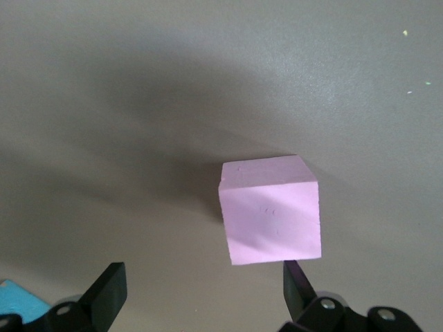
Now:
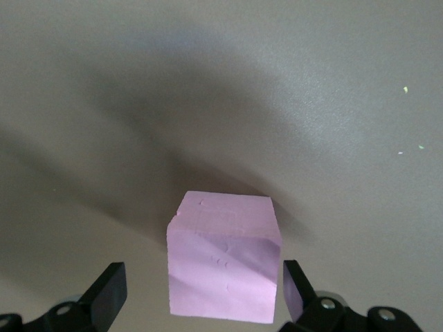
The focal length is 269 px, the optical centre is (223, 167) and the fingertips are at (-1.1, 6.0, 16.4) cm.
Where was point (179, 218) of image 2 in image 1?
[225, 182]
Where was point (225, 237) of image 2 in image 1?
[269, 188]
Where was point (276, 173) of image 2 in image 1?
[299, 132]
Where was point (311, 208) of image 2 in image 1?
[336, 158]
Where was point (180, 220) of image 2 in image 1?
[226, 183]
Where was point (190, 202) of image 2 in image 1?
[230, 170]
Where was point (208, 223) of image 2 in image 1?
[251, 181]
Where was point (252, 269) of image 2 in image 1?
[297, 211]
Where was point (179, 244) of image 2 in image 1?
[231, 202]
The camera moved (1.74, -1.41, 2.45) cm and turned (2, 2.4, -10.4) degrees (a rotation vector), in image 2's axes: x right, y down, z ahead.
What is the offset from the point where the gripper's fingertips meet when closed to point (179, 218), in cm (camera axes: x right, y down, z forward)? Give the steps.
Same point in image 1: (225, 182)
Lens distortion: small
Corrected for the turn = (225, 182) rotated by (-2, -2.4, 10.4) degrees = (210, 190)
Parallax in x = 210 - 179 = 31 px
Pixels from centre = 210 - 223 = -13 px
Depth = (focal length * move right - pixels from centre * move ahead) / parallax = (269 * 1.74 - (-13) * 2.45) / 31 = (468.06 - (-31.85)) / 31 = 499.91 / 31 = 16.1 cm
Right of the camera = (x - centre x) * depth / focal length = (179 - 223) * 16.1 / 269 = -2.6 cm
Down from the camera = (y - centre y) * depth / focal length = (218 - 167) * 16.1 / 269 = 3.1 cm
From the fingertips = (right, down, depth) - fingertips = (-2.6, 3.1, 16.1) - (-1.1, 6.0, 16.4) = (-1.5, -2.9, -0.3) cm
Between the fingers? no
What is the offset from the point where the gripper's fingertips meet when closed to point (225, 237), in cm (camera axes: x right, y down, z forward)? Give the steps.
Same point in image 1: (269, 188)
Lens distortion: small
Corrected for the turn = (269, 188) rotated by (-2, -2.4, 10.4) degrees = (252, 204)
Parallax in y = 204 - 237 = -33 px
Pixels from centre = 204 - 167 = 37 px
Depth = (focal length * move down - pixels from centre * move ahead) / parallax = (269 * (-1.41) - 37 * 2.45) / (-33) = (-379.29 - 90.65) / (-33) = -469.94 / (-33) = 14.2 cm
Right of the camera = (x - centre x) * depth / focal length = (225 - 223) * 14.2 / 269 = 0.1 cm
Down from the camera = (y - centre y) * depth / focal length = (237 - 167) * 14.2 / 269 = 3.7 cm
From the fingertips = (right, down, depth) - fingertips = (0.1, 3.7, 14.2) - (-1.1, 6.0, 16.4) = (1.2, -2.3, -2.2) cm
Between the fingers? no
